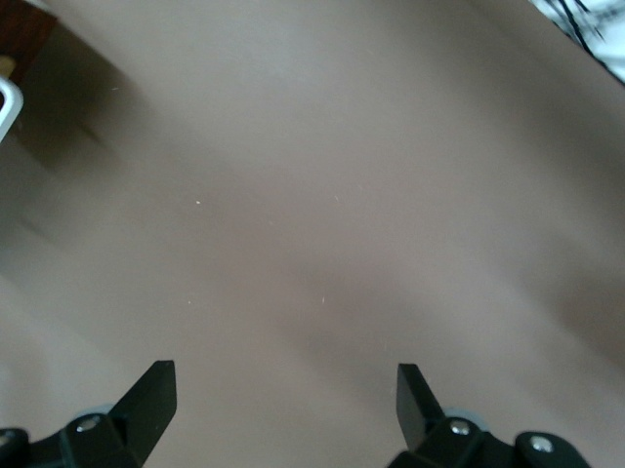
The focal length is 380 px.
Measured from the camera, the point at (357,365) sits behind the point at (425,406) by 42.6 cm.
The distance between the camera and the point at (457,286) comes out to 51.1 cm.
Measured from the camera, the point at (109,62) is 50.2 cm away.
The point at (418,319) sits 52.3 cm from the camera.
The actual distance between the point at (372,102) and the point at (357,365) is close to 36.2 cm.
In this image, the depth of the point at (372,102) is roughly 48.2 cm.
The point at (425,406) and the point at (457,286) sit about 42.6 cm from each other.
